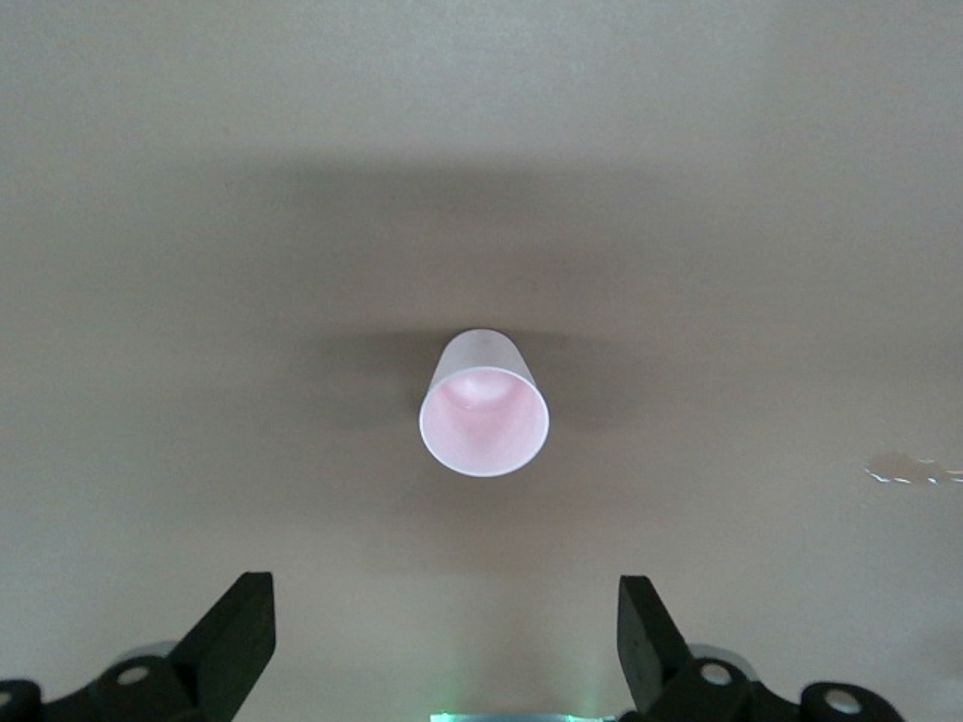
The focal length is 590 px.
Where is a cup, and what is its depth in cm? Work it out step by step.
Location: (483, 420)
Edge pixels: (446, 346), (509, 471)
Apparent size = sqrt((509 - 446)^2 + (471 - 346)^2) = 140 px
Physical size ≈ 9.1 cm
Distance = focal length * physical size / apparent size = 590 * 9.1 / 140 = 38.4 cm
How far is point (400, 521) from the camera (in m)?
0.482
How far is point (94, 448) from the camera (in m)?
0.439
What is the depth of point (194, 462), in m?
0.448
